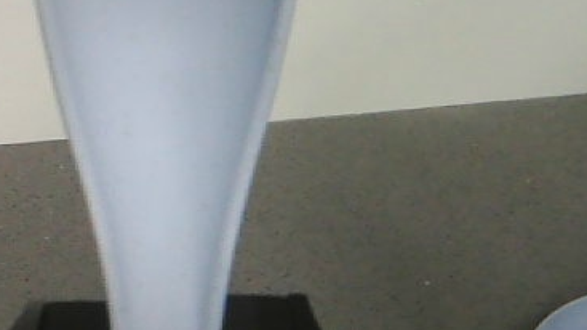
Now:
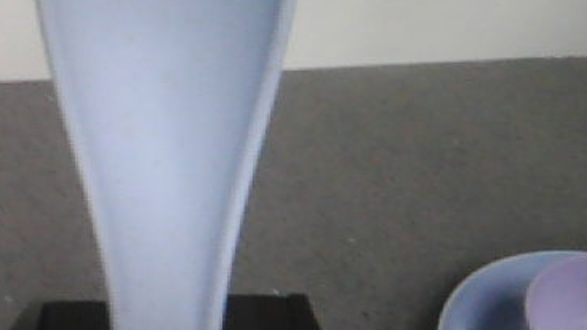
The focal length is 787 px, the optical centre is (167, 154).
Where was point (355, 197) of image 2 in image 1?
[428, 240]
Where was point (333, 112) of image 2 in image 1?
[400, 156]
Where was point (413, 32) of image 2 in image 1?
[477, 73]
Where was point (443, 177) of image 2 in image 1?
[518, 216]
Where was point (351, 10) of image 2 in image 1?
[412, 54]
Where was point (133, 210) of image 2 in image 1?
moved
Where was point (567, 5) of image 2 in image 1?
out of view
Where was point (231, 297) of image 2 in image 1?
on the gripper
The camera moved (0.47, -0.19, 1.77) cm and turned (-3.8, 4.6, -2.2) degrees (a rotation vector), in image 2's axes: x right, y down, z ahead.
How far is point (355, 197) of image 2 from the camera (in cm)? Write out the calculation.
Match in image 1: (428, 240)
Lens distortion: small
With the camera's turn undone = (428, 240) rotated by (3.8, -4.6, 2.2) degrees = (356, 195)
Disparity in y = 195 - 197 = -2 px, too small to triangulate
Depth ≈ 57.6 cm
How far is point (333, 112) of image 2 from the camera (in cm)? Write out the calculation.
Match in image 1: (400, 156)
Lens distortion: small
With the camera's turn undone = (400, 156) rotated by (3.8, -4.6, 2.2) degrees = (334, 112)
Disparity in x = 334 - 333 = 1 px, too small to triangulate
Depth ≈ 67.9 cm
